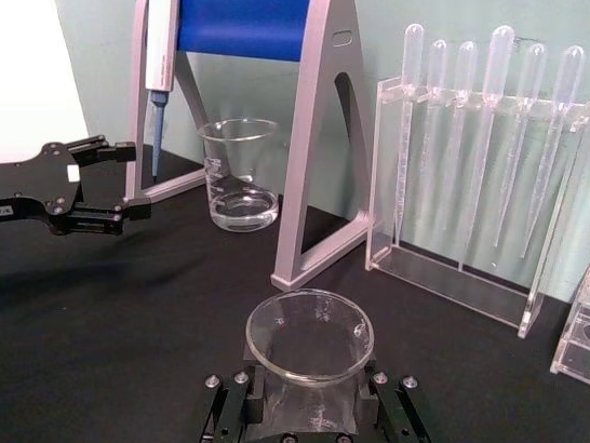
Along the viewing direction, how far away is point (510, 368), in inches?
Approximately 12.5 in

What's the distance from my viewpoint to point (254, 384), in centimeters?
Approximately 14.0 cm

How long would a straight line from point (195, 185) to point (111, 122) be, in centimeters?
Approximately 41.1 cm

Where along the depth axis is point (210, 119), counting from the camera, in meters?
Approximately 0.655 m

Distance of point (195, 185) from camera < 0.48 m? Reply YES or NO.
NO

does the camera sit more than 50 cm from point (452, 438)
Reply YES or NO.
NO

